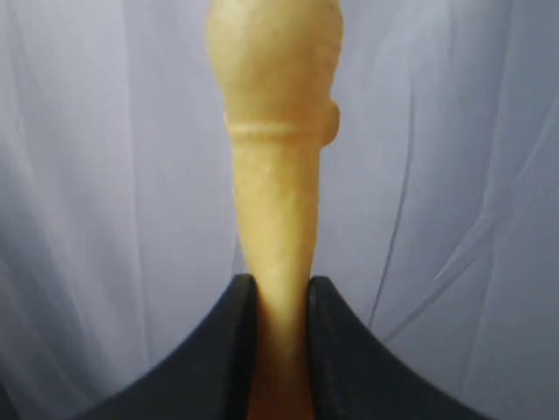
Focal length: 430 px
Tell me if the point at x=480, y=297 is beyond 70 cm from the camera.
Nope.
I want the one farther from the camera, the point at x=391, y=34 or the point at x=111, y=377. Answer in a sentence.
In this photo, of the point at x=391, y=34 and the point at x=111, y=377, the more distant one is the point at x=111, y=377.
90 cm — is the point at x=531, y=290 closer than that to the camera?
Yep.
